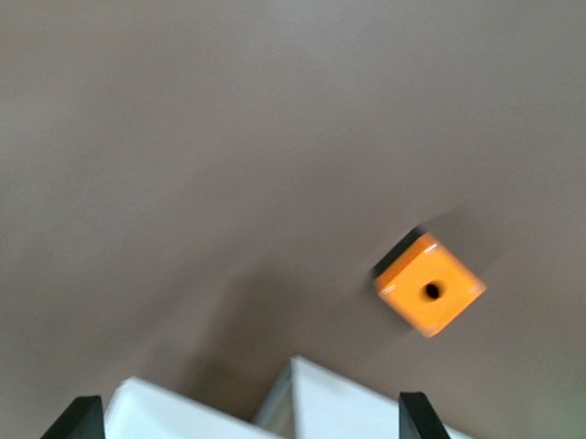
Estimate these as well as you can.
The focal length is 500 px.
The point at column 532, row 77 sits 51.7 centimetres from the camera.
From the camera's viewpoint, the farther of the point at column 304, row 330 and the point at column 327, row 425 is the point at column 304, row 330.
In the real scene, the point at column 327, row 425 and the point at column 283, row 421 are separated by 6.3 centimetres, point to point.
